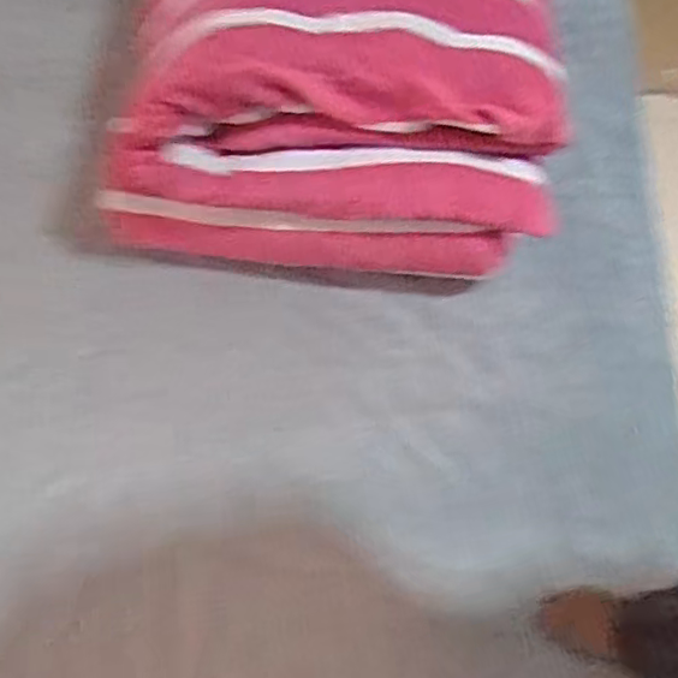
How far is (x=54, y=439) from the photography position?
40.26 inches

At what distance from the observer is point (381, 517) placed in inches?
39.79

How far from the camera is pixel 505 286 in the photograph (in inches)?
43.21

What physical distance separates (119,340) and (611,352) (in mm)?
769

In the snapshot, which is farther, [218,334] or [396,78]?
[218,334]

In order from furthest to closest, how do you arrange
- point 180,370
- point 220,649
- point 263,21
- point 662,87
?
point 662,87 > point 180,370 > point 220,649 > point 263,21

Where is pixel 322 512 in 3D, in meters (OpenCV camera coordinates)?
(-0.022, 0.244, 1.005)

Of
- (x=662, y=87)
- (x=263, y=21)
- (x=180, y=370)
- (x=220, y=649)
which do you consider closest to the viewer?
(x=263, y=21)

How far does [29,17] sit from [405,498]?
3.316 ft

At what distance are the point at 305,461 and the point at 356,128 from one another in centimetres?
46.9

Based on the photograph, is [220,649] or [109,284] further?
[109,284]

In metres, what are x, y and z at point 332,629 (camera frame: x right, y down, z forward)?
(-0.008, 0.390, 0.966)

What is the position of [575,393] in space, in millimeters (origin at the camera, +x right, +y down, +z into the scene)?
(362, 83, 1068)

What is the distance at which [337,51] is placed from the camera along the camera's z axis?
2.873 feet

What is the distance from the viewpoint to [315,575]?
985mm

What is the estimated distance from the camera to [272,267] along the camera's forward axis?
111.7 centimetres

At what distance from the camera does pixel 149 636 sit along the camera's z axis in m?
0.953

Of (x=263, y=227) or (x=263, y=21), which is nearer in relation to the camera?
(x=263, y=21)

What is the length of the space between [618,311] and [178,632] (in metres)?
0.792

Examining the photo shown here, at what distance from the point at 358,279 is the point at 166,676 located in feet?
1.993

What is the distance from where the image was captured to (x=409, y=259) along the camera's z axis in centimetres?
103.7

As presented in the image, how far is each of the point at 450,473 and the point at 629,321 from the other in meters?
0.372

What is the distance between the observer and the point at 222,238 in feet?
3.539
